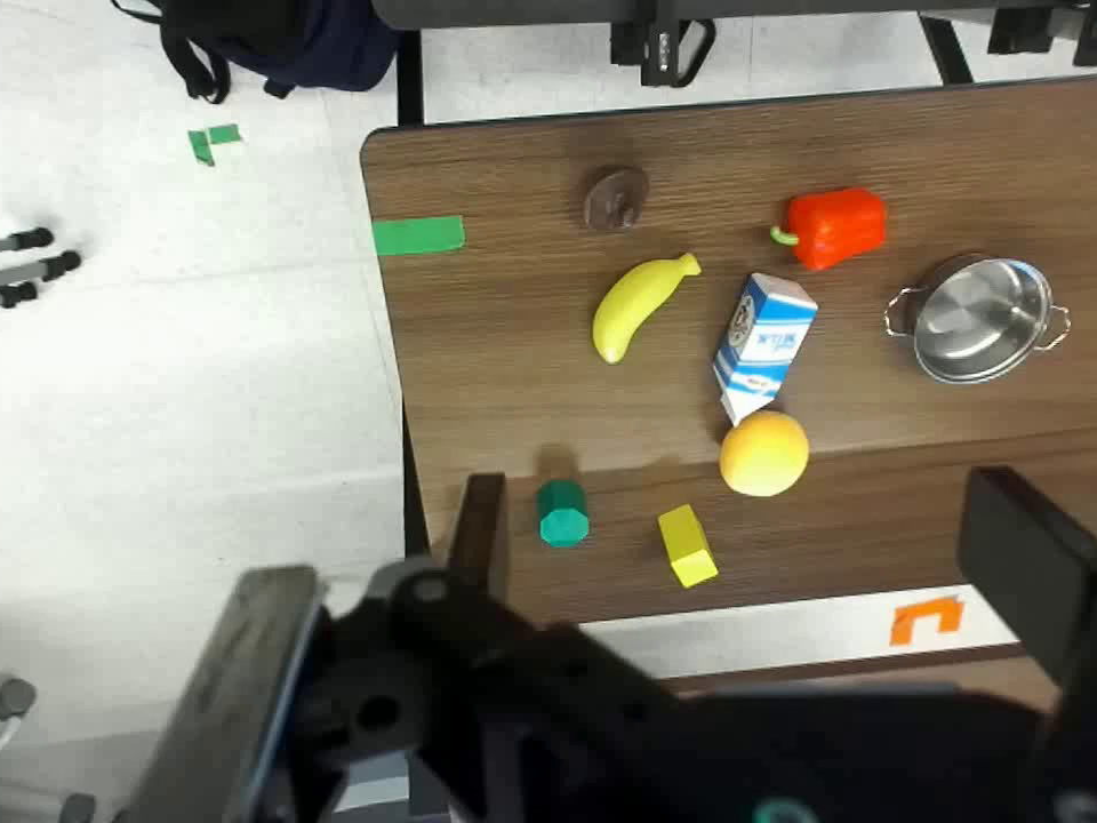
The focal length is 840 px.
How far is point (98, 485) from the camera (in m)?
1.537
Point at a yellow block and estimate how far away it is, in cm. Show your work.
Position in the image: (687, 548)
Edges: (672, 510), (699, 583)
Span in pixels = √((699 − 672)² + (583 − 510)²) = 78 px
True span ≈ 6.6 cm
Distance = focal length × true span / span in pixels = 840 × 6.6 / 78 = 71.1 cm
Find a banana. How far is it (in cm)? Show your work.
Position in the image: (643, 305)
Edges: (594, 347), (674, 259)
Span in pixels = √((674 − 594)² + (347 − 259)²) = 119 px
True span ≈ 8.5 cm
Distance = focal length × true span / span in pixels = 840 × 8.5 / 119 = 60.0 cm
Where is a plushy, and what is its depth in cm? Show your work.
Position in the image: (766, 454)
Edges: (719, 454), (809, 454)
Span in pixels = 809 − 719 = 90 px
True span ≈ 7.1 cm
Distance = focal length × true span / span in pixels = 840 × 7.1 / 90 = 66.3 cm
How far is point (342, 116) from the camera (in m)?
1.242
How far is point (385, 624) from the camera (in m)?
0.113
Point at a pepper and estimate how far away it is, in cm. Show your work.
Position in the image: (835, 228)
Edges: (773, 238), (886, 222)
Span in pixels = √((886 − 773)² + (238 − 222)²) = 114 px
True span ≈ 7.5 cm
Distance = focal length × true span / span in pixels = 840 × 7.5 / 114 = 55.3 cm
